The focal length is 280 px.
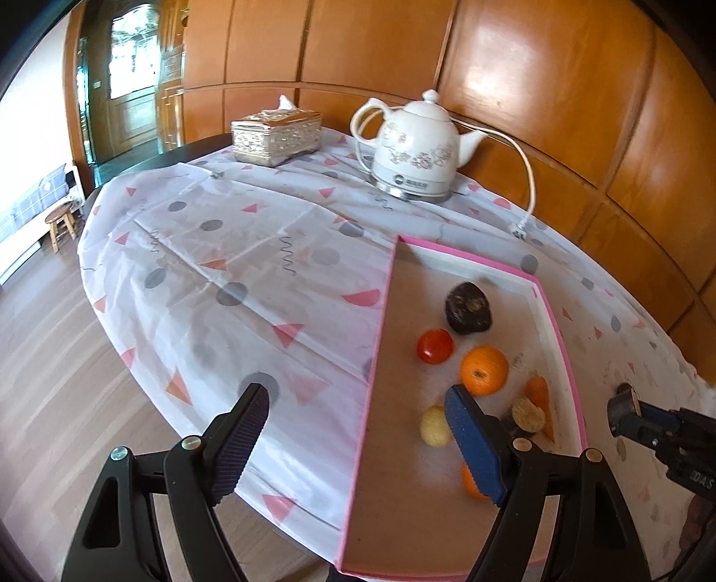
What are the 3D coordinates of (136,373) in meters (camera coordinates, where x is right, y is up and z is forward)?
(-0.204, -0.057, 0.191)

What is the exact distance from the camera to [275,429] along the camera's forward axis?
0.168 meters

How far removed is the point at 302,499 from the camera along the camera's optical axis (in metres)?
0.150

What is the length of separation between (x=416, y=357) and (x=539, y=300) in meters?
0.180

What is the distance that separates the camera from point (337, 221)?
0.341 meters

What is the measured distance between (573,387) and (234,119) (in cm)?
110.9

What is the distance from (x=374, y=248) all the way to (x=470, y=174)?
347mm

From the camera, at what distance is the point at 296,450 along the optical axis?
0.161 metres

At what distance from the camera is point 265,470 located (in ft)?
0.518

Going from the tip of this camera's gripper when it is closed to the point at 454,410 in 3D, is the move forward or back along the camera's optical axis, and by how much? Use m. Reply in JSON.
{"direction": "back", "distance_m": 0.037}

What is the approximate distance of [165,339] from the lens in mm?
201

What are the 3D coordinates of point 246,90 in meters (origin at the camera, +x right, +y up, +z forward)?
(-0.354, 0.714, 0.620)

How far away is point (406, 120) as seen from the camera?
35.8 centimetres

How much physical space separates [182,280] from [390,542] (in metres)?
0.286

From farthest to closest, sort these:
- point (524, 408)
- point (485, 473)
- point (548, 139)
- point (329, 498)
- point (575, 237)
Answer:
1. point (575, 237)
2. point (548, 139)
3. point (524, 408)
4. point (329, 498)
5. point (485, 473)

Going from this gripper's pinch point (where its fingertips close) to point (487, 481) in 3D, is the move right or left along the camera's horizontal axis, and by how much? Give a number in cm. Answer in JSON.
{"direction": "right", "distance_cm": 3.7}

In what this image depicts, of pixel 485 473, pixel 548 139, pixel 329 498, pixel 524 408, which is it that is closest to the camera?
pixel 485 473

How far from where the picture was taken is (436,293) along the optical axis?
0.905 feet

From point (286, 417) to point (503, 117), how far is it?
1.942 feet

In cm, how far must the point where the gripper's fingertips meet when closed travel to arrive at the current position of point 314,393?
6.9

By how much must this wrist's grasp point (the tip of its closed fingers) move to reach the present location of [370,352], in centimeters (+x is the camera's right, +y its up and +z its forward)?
(1.2, 0.2, 8.9)

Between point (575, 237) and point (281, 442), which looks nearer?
point (281, 442)

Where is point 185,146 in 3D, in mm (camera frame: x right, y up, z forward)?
(-474, 461, 555)

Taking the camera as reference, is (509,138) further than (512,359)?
Yes

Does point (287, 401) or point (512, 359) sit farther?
point (512, 359)

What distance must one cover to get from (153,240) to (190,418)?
0.239m

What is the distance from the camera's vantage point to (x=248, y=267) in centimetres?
26.4
